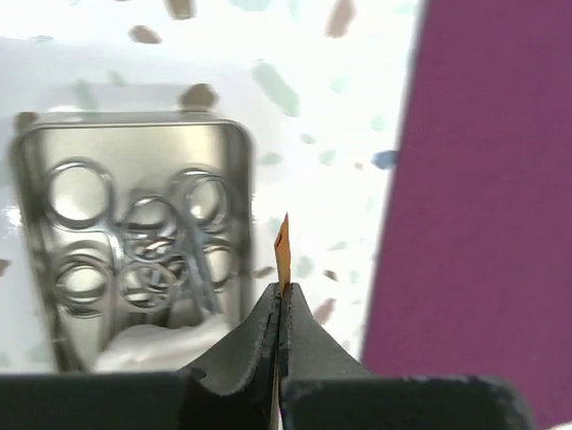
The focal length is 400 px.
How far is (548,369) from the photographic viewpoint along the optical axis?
1.233 ft

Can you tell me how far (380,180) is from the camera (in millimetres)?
231

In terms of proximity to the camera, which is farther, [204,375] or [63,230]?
[63,230]

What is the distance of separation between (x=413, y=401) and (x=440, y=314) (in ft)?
0.924

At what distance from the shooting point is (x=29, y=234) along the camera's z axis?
0.175m

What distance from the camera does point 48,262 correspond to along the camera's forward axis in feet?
0.595

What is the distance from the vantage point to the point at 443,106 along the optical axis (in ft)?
0.746

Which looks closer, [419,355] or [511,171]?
[511,171]

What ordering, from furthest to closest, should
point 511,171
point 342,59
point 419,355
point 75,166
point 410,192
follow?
point 419,355, point 511,171, point 410,192, point 342,59, point 75,166

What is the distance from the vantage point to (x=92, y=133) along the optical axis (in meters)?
0.171

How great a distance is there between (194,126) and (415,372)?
244mm

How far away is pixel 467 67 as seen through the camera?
0.225 m

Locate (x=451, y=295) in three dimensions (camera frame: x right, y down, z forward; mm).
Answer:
(121, 59, 286)

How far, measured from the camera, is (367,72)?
0.205 m

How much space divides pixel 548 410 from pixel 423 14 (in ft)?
1.402

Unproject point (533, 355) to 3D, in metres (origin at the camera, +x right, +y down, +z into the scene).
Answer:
(0.231, 0.131, 0.356)

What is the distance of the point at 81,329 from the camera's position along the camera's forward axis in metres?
0.197

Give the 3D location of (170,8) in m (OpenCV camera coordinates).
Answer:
(-0.046, -0.083, 0.165)

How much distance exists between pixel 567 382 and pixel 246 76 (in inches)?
17.73

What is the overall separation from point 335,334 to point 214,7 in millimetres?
197

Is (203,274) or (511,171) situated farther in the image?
(511,171)

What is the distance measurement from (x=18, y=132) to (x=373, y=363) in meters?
0.246

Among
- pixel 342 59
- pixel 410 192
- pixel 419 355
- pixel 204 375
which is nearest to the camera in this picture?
pixel 204 375
